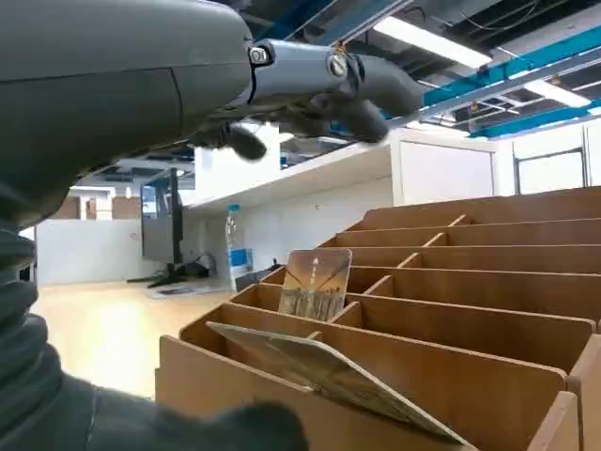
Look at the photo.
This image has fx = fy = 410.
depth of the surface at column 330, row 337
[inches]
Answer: 7.3 in.
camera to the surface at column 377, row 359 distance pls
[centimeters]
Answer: 16.3 cm.
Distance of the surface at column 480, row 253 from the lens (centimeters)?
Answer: 21.4 cm.
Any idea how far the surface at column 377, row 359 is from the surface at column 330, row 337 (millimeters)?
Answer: 28 mm.
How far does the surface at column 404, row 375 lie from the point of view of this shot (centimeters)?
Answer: 15.3 cm.
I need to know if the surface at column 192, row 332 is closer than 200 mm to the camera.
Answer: No.
